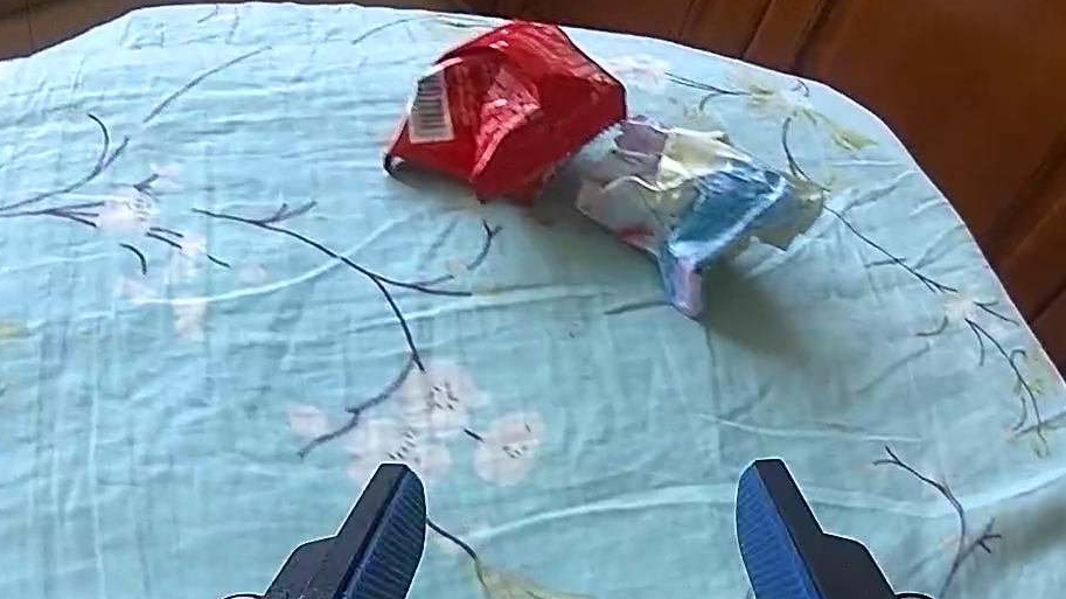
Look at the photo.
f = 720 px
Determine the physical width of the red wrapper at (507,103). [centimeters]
The width across the red wrapper at (507,103) works out to 6.6 cm.
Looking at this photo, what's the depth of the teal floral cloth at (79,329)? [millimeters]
The camera sees the teal floral cloth at (79,329) at a depth of 172 mm.
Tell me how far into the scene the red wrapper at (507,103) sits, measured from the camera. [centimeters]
The z-distance from the camera to the red wrapper at (507,103) is 23.7 cm.
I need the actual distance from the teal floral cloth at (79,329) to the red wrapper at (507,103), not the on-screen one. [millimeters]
The direct distance between the teal floral cloth at (79,329) and the red wrapper at (507,103) works out to 155 mm.
